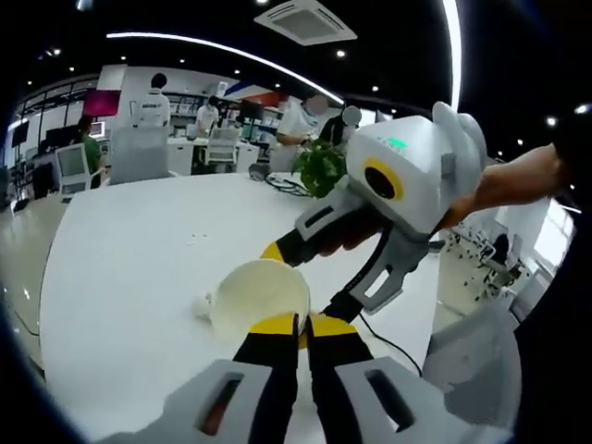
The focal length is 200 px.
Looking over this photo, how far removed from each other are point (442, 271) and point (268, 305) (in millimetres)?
3114

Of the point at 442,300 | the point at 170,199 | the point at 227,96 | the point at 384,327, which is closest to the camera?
the point at 384,327

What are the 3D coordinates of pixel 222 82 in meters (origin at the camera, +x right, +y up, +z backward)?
(-2.144, 3.811, -4.028)

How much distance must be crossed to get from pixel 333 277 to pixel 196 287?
0.319 m

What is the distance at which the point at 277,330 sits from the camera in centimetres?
8.8

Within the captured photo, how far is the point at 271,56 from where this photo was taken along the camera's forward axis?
3.421 m

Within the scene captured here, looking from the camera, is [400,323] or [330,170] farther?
[330,170]

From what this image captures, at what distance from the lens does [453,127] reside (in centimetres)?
7.2

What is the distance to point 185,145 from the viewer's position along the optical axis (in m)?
2.244

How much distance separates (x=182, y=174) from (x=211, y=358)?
283.7 cm

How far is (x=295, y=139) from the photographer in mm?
1556

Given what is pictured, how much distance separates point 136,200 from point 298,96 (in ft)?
21.375

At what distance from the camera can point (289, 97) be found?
5.572 m

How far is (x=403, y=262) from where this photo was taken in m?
0.122

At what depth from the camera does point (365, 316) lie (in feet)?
1.196

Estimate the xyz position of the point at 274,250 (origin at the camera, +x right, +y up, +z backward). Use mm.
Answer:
(-23, -24, -165)

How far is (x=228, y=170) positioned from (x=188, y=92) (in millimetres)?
3016

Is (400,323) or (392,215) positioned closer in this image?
(392,215)

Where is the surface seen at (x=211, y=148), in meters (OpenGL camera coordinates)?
(-1.360, 1.120, -2.604)

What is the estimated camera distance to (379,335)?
0.319 meters

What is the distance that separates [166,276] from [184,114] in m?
5.159

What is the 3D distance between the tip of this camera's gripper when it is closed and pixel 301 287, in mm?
8

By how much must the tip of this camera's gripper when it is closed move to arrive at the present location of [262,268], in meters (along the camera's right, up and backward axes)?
(-0.024, 0.018, -0.008)

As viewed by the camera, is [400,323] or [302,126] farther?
[302,126]

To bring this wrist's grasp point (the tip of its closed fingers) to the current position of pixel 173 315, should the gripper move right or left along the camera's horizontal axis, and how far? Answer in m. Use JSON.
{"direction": "left", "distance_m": 0.214}

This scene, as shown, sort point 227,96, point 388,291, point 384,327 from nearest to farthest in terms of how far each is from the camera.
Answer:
point 388,291 → point 384,327 → point 227,96

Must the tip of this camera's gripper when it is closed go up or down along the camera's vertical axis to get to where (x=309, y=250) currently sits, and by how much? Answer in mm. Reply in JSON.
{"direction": "up", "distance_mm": 27}
